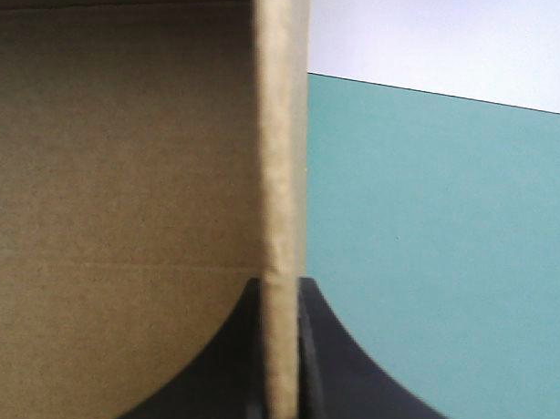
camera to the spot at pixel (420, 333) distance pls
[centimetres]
45.8 centimetres
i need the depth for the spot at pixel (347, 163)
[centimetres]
53.9 centimetres
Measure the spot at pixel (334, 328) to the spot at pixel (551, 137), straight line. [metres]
0.546 metres
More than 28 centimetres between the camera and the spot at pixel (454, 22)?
Yep
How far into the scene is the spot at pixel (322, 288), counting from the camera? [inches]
19.0 inches
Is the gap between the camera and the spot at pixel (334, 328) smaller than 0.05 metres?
Nope
